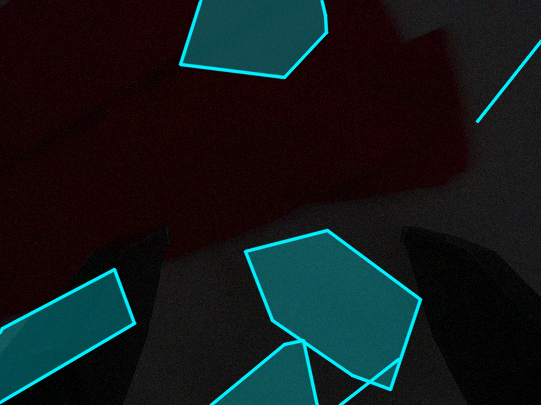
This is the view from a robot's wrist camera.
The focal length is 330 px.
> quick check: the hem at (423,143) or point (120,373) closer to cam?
The closer one is point (120,373).
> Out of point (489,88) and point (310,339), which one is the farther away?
That would be point (310,339).
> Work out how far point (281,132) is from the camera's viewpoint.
Looks like 5 inches.
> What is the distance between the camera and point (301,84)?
It's about 5 inches away.
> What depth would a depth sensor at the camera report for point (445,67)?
That's 4 inches.
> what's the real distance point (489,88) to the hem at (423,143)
Around 1 inch, point to point.
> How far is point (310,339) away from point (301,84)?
About 4 inches.
